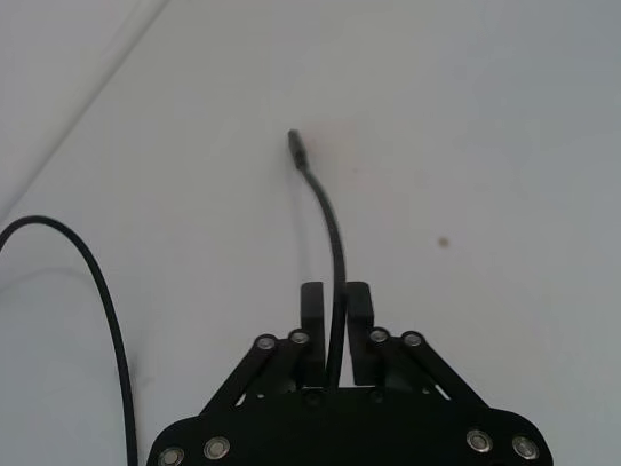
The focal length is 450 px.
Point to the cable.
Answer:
[331,219]

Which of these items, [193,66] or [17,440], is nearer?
[17,440]

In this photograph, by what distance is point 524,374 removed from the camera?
7.08 inches

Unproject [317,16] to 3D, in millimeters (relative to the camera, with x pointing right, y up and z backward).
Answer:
(5, 159, -336)

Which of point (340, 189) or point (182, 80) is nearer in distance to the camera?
point (340, 189)

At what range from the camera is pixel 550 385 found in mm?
176

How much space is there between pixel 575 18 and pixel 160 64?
0.29 metres

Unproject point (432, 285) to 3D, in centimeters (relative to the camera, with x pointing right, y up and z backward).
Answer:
(5.7, -2.5, -20.9)

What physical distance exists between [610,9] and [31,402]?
0.39 meters

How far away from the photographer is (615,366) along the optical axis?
6.85 inches

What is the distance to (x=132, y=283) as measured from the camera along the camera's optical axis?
0.821 ft

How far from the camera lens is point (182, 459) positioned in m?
0.09

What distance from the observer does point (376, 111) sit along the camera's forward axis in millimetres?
275

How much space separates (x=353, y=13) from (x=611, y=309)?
0.26m

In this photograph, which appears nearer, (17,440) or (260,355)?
(260,355)

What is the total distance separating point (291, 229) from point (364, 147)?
66mm

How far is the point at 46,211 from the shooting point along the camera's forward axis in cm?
29.6

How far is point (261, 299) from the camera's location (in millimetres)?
226
